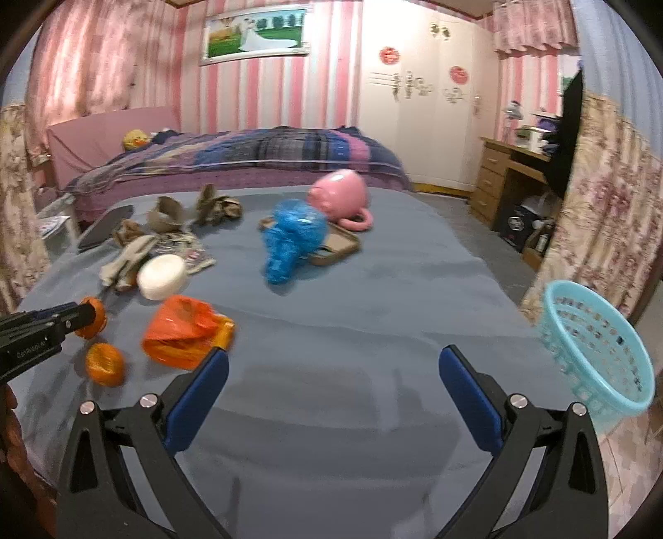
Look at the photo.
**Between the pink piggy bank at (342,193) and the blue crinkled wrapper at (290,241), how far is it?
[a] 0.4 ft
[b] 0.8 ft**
a

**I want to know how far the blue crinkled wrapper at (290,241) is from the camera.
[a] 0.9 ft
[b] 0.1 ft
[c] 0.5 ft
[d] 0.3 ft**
a

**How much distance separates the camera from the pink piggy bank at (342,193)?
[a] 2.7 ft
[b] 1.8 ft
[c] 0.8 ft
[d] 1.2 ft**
d

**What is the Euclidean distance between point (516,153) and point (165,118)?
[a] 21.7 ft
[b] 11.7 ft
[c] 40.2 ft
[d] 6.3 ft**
b

